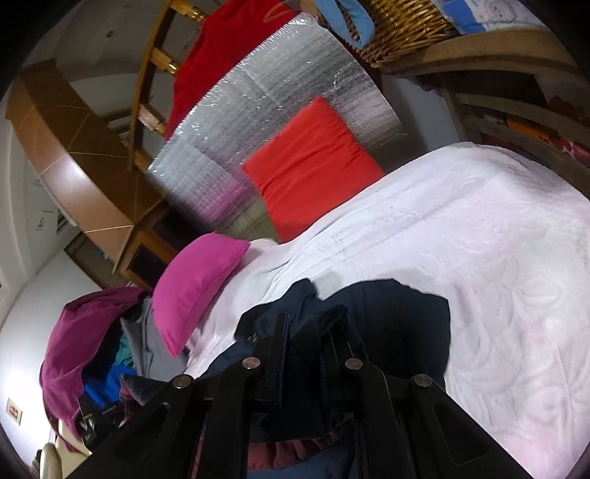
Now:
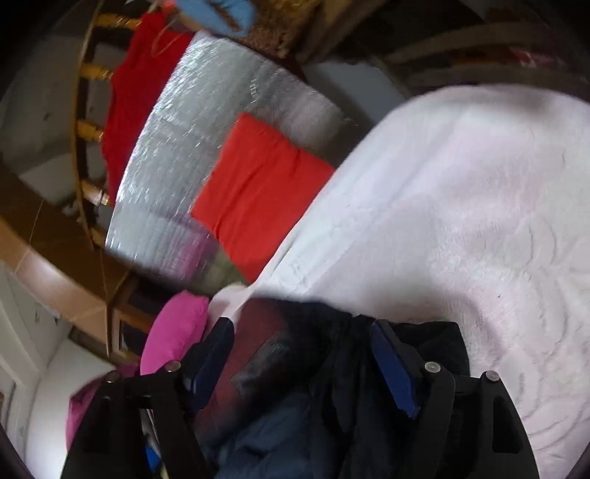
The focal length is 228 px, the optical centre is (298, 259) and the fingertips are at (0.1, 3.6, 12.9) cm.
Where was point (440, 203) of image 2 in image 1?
[456, 229]
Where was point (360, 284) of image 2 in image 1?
[389, 263]
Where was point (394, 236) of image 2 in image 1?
[419, 240]
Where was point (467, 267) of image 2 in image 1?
[461, 270]
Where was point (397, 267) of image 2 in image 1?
[416, 260]
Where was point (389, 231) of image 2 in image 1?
[417, 235]
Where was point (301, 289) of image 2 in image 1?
[339, 257]
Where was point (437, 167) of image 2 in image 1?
[462, 205]
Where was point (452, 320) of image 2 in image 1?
[444, 297]
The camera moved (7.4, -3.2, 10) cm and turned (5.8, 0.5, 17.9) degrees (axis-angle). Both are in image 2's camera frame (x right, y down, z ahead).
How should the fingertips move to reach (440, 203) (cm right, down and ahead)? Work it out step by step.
In image 1: (456, 229)
Lens distortion: too large to triangulate
Estimated depth ≈ 18.6 cm
Right of the camera ≈ 13.9 cm
Down from the camera ≈ -5.5 cm
From the fingertips = (right, down, depth) - fingertips = (13.9, -5.5, 18.6) - (0.1, 3.6, 12.9) = (13.8, -9.1, 5.7) cm
Between the fingers? no
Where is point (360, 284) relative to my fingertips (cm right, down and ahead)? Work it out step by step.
In image 1: (389, 263)
Lens distortion: too large to triangulate
Estimated depth ≈ 23.9 cm
Right of the camera ≈ 6.7 cm
Down from the camera ≈ 2.7 cm
From the fingertips = (right, down, depth) - fingertips = (6.7, 2.7, 23.9) - (0.1, 3.6, 12.9) = (6.6, -0.9, 11.0) cm
Between the fingers? no
